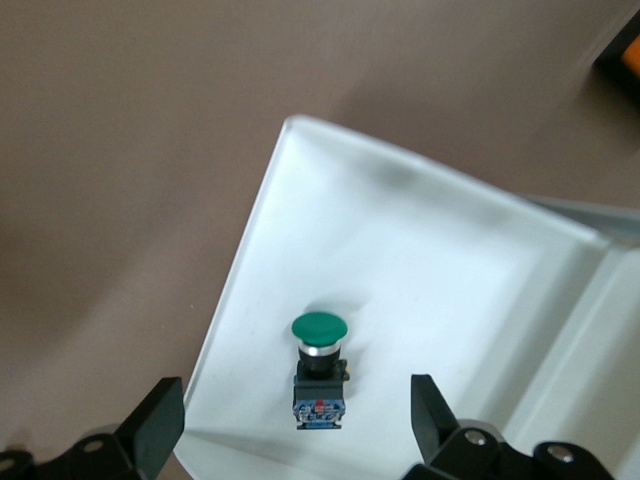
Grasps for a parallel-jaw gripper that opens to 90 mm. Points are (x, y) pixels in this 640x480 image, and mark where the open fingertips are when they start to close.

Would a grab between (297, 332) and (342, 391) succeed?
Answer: No

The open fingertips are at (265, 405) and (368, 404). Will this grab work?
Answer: Yes

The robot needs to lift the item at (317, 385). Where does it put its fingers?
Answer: [[279, 363], [360, 361]]

